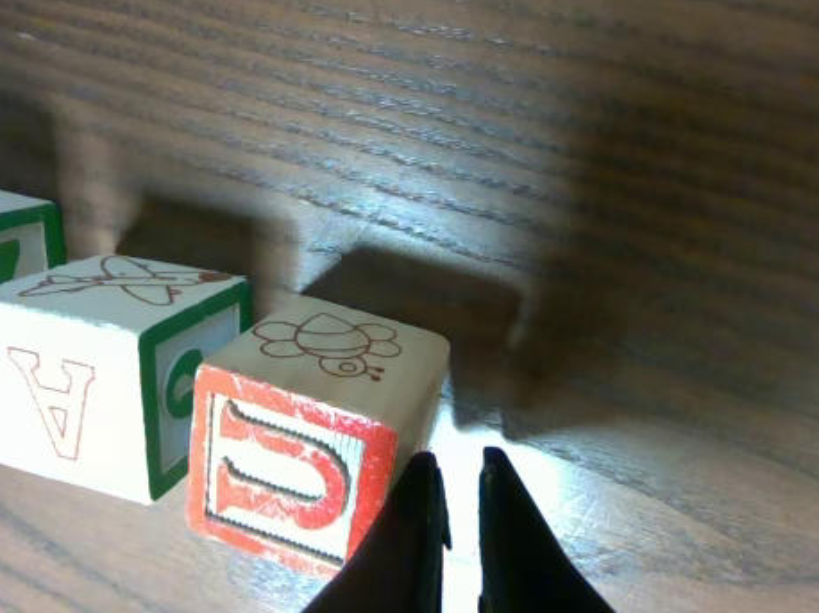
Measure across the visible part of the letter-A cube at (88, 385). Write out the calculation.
Real size ≈ 3.9 cm
Edge pixels: (63, 479), (124, 255)
Size in the image = √((124 − 63)² + (479 − 255)²) = 232 px
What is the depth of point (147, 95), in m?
0.10
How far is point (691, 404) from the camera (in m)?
0.10
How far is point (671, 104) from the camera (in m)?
0.08
